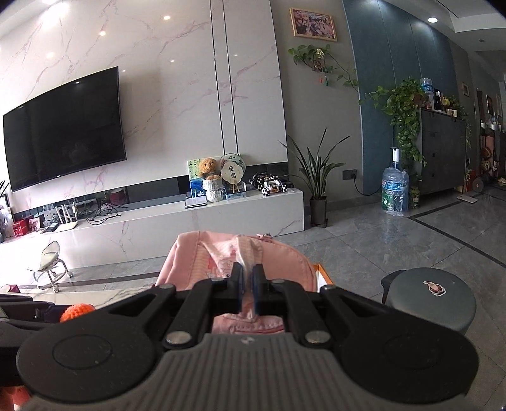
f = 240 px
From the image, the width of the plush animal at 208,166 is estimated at 133 mm.
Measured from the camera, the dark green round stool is 388 mm away.
